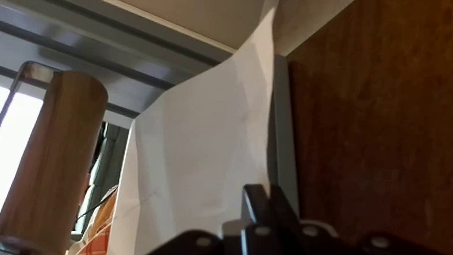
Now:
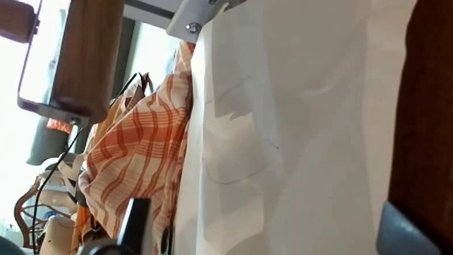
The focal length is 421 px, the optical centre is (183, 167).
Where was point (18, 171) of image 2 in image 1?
hidden
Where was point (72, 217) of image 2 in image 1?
out of view
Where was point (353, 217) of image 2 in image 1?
out of view
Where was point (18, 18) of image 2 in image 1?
out of view
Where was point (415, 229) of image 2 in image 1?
on the gripper
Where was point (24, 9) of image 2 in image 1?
out of view
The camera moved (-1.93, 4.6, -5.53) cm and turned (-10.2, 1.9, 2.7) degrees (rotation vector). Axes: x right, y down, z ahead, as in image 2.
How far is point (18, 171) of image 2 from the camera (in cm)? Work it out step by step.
Match in image 1: hidden, so can't triangulate
Depth by eye ≈ 508.3 cm
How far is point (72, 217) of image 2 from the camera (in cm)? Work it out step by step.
Match in image 1: out of view, so can't triangulate
Depth by eye ≈ 106.3 cm
